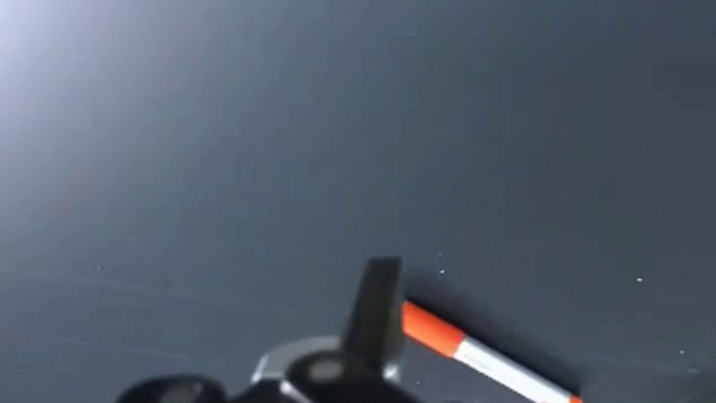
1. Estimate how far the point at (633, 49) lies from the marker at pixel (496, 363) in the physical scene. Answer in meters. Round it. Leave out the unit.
0.22
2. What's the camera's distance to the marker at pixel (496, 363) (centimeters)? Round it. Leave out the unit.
53
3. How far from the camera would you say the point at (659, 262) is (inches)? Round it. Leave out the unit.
19
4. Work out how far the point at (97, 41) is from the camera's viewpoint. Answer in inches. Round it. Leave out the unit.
20
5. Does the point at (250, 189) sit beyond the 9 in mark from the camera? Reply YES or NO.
YES
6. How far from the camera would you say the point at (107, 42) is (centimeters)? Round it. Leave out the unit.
51
